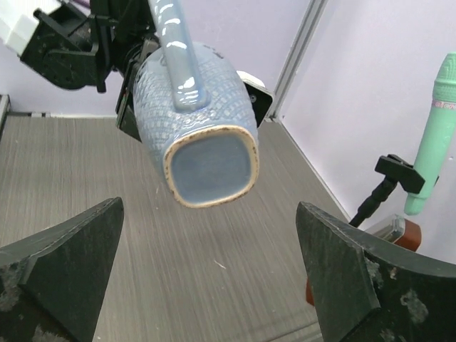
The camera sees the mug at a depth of 5.0 inches.
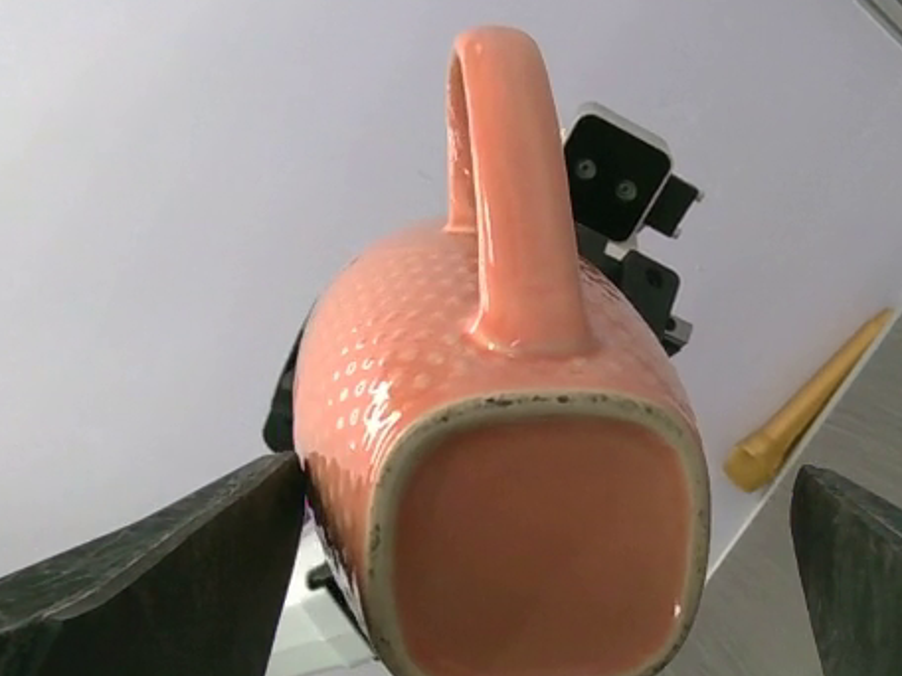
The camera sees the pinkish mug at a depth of 4.4 inches.
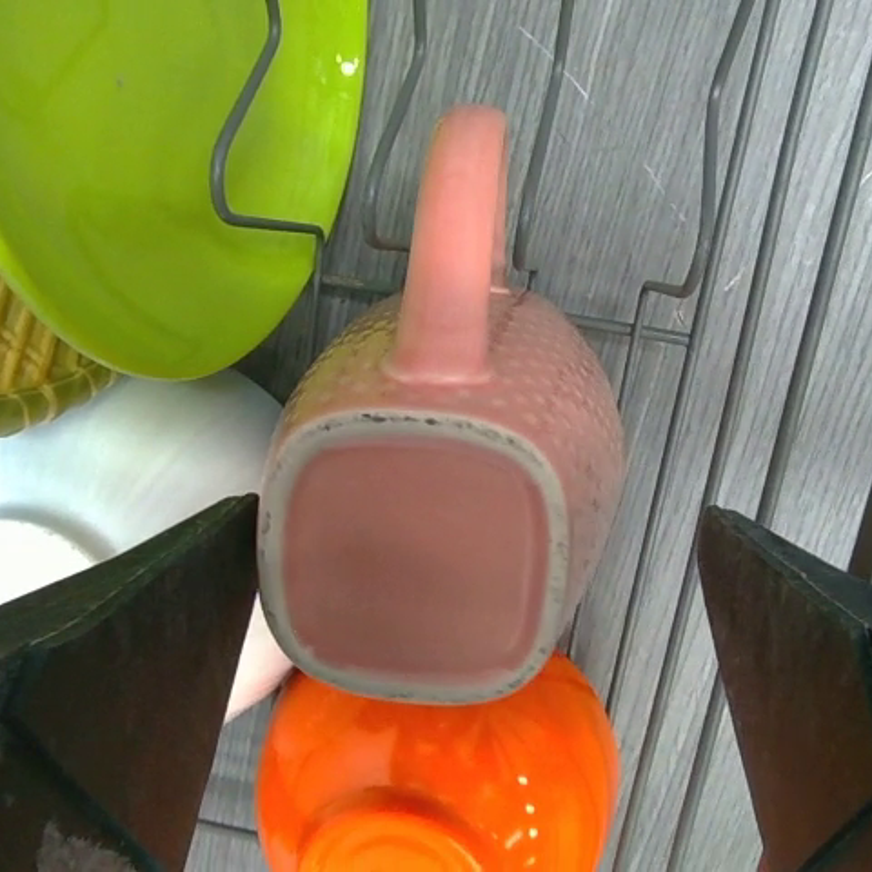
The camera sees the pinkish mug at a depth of 4.7 inches.
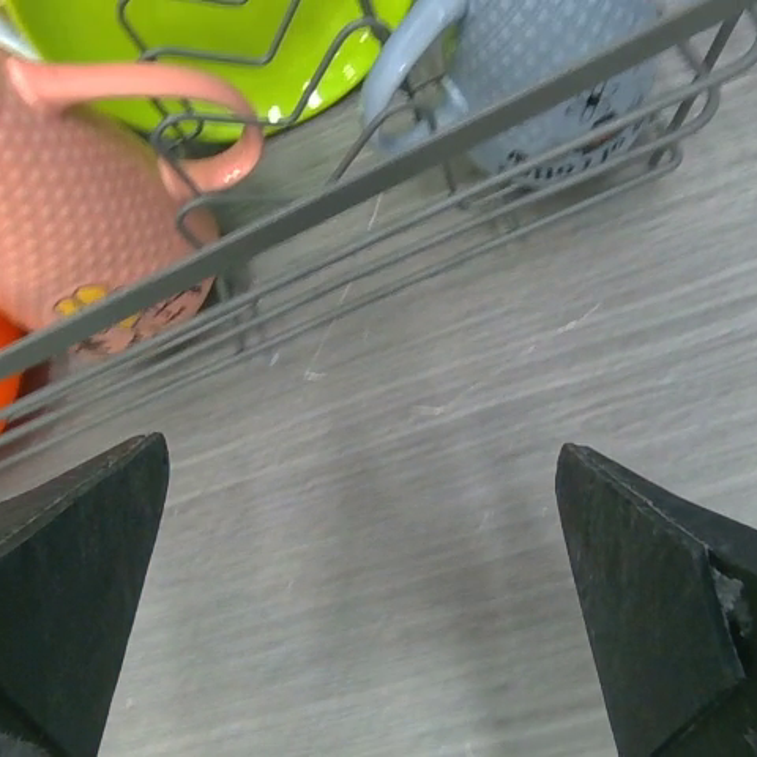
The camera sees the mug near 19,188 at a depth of 7.6 inches.
